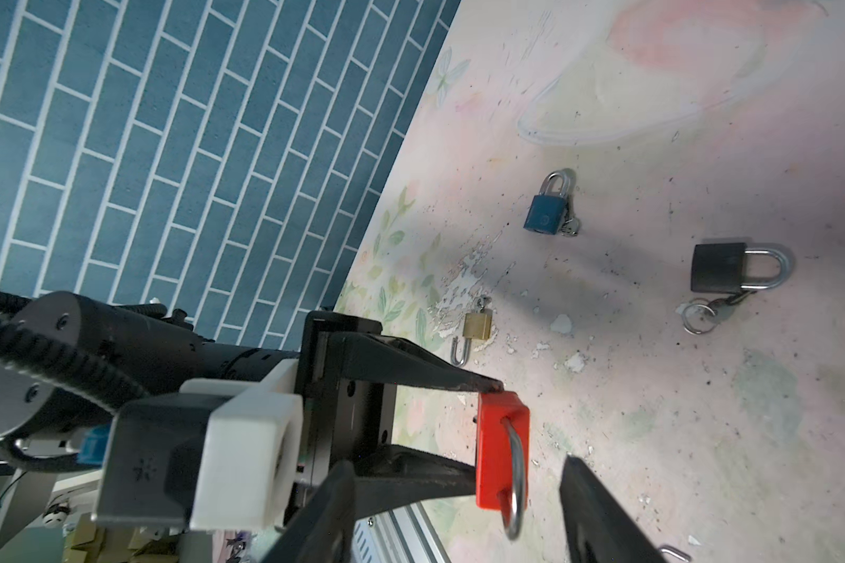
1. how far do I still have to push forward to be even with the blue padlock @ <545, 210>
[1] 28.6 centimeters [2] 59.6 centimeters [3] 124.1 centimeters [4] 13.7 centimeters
[1]
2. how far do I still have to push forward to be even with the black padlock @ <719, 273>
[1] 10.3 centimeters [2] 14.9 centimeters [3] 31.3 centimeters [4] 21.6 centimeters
[2]
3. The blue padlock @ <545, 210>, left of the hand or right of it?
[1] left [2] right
[2]
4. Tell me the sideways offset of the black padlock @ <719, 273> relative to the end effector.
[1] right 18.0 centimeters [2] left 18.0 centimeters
[1]
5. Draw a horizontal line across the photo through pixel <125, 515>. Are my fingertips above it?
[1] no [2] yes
[2]
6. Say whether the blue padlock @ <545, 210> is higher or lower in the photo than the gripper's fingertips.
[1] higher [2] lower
[1]
